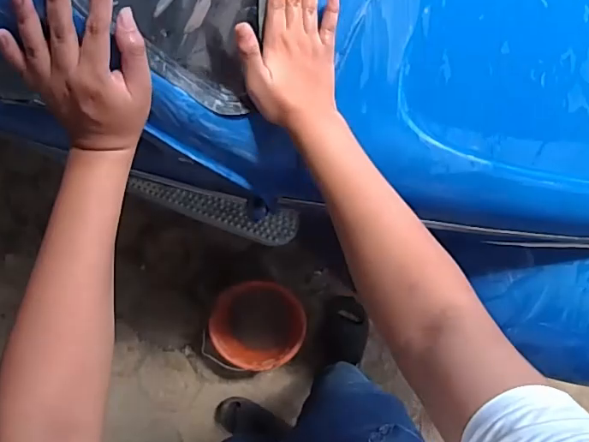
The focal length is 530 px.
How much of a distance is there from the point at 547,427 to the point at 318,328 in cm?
120.3

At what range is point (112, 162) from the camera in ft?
1.37

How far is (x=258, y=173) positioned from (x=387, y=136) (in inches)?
6.24

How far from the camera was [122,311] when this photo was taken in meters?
1.54

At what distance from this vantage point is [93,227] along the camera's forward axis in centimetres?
39.2

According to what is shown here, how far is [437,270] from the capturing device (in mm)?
448

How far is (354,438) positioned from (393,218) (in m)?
0.35

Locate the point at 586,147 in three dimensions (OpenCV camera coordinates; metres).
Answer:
(0.385, -0.083, 0.611)

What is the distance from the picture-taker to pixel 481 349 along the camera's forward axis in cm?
37.1

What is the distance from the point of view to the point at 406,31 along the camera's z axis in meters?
0.56

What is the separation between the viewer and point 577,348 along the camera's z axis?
0.80 meters

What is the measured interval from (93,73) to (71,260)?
0.14m

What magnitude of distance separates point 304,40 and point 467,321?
1.079 feet

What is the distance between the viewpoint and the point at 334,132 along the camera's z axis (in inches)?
20.43

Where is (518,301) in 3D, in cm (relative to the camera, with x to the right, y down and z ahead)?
(36.8, 14.2, 81.1)

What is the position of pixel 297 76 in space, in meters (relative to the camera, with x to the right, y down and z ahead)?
(0.003, -0.147, 0.524)

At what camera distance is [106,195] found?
0.41 metres

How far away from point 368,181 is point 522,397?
0.25 m
